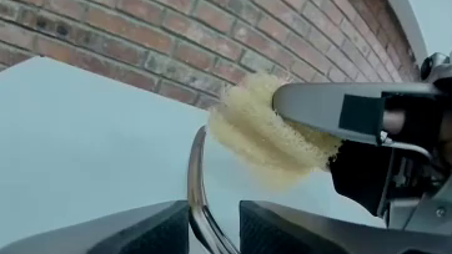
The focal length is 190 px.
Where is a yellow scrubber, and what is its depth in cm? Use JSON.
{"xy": [282, 151], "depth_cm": 13.4}
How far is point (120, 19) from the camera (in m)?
0.409
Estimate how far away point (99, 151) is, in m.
0.190
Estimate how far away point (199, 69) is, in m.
0.518
